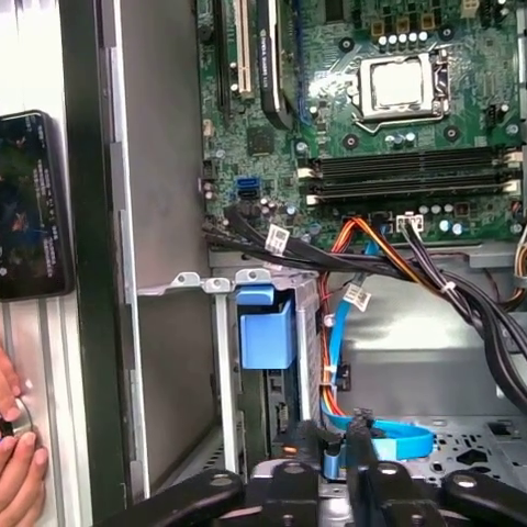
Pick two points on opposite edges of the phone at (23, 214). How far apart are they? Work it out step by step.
Real size ≈ 16.4 cm
Endpoints: (11, 115), (34, 298)
Size in pixels = √((34 - 11)² + (298 - 115)²) = 184 px
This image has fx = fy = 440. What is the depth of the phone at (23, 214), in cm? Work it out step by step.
Distance = focal length × real size / size in pixels = 440 × 16.4 / 184 = 39.2 cm
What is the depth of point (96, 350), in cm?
20.2
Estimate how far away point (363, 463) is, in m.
0.116
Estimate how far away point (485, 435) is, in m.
0.327
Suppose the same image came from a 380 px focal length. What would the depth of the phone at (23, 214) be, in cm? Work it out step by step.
Distance = focal length × real size / size in pixels = 380 × 16.4 / 184 = 33.9 cm
